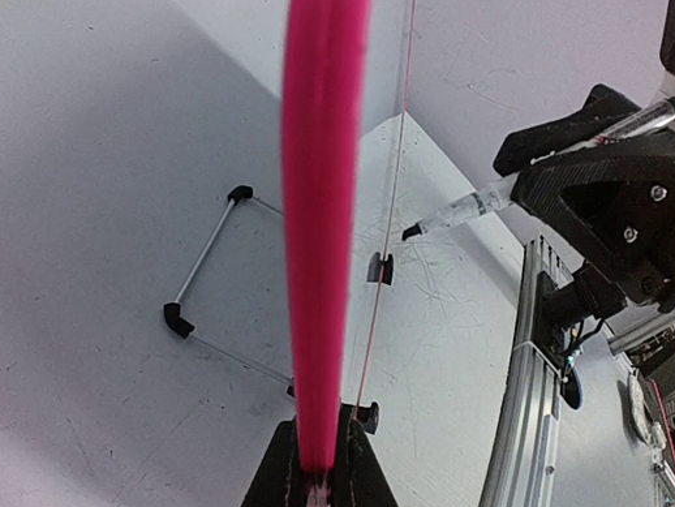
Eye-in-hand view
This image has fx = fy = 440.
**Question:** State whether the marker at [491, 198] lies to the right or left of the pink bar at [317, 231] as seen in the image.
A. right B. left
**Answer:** A. right

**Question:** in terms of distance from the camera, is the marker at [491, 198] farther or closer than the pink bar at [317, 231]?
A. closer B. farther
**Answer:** B. farther

